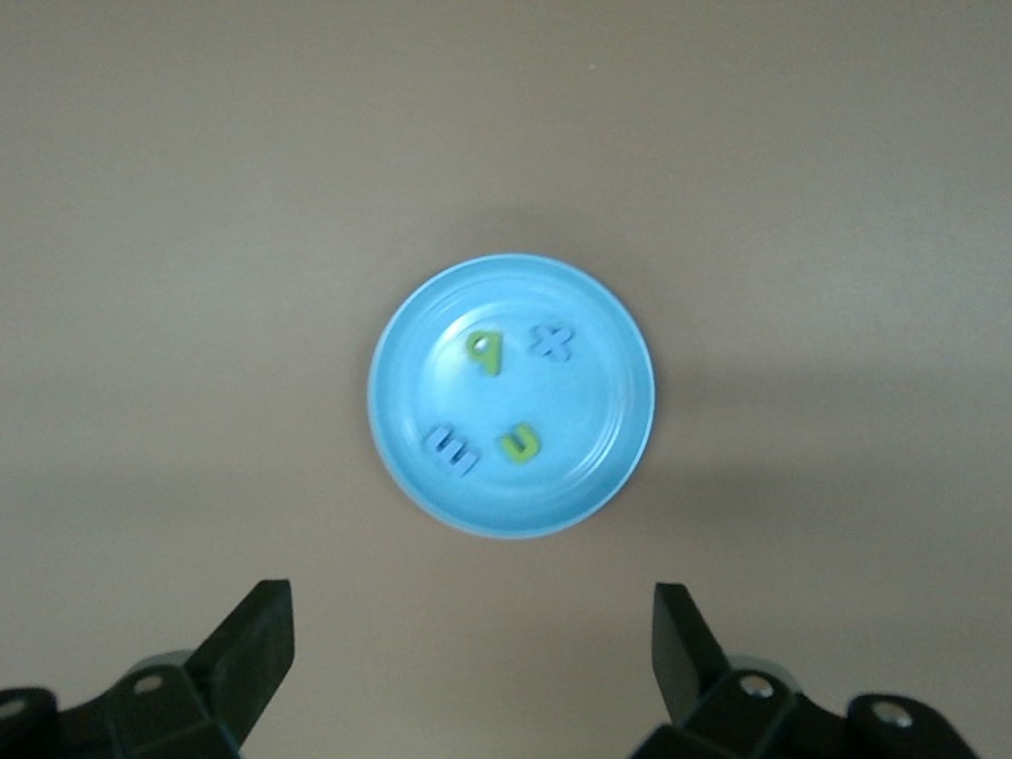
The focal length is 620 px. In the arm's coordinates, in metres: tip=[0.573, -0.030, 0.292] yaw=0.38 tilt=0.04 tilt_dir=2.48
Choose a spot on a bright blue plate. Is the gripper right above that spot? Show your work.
Bright blue plate: pixel (601, 475)
Going straight down, the gripper lands at: (505, 450)
Gap right in the picture ≈ 0.070 m
Gap up in the picture ≈ -0.019 m
Picture right, in the arm's axes = (cos(yaw), sin(yaw)) = (cos(0.38), sin(0.38)) = (0.929, 0.371)
Picture up, in the arm's axes = (-sin(yaw), cos(yaw)) = (-0.371, 0.929)
Move = gap right * picture right + gap up * picture up = 0.070 * (0.929, 0.371) + (-0.019) * (-0.371, 0.929) = (0.072, 0.008) m
Target = tip + move = (0.573, -0.030) + (0.072, 0.008) = (0.645, -0.022) m
Distance to move = sqrt(0.072^2 + 0.008^2) = 0.072 m
Lined up (within 0.02 m)? 0.072 >= 0.02, so no
